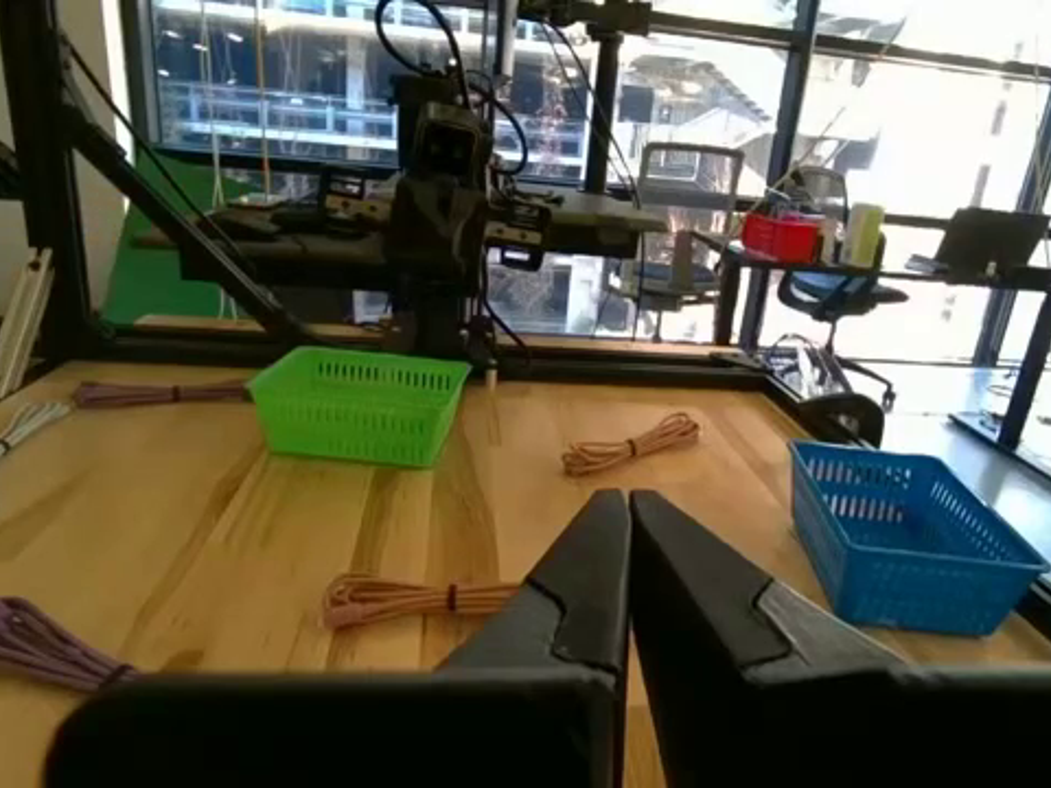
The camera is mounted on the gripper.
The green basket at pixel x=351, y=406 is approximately 15 centimetres in width.
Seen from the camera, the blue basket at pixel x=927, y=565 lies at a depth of 38 centimetres.
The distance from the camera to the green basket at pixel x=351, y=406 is 53 centimetres.
